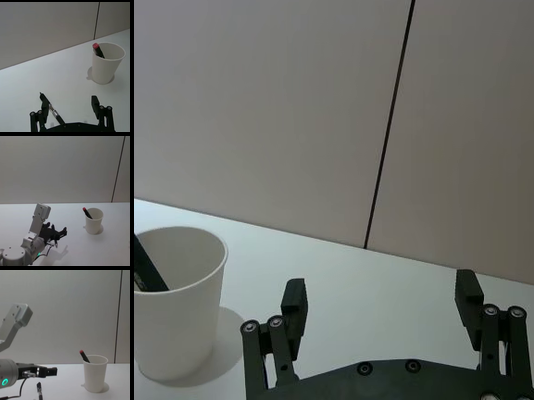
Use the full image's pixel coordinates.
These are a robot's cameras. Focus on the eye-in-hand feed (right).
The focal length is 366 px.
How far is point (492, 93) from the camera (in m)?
0.413
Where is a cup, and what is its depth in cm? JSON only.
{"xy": [166, 309], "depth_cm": 26.8}
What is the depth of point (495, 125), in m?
0.428
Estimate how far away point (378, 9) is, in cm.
39.5
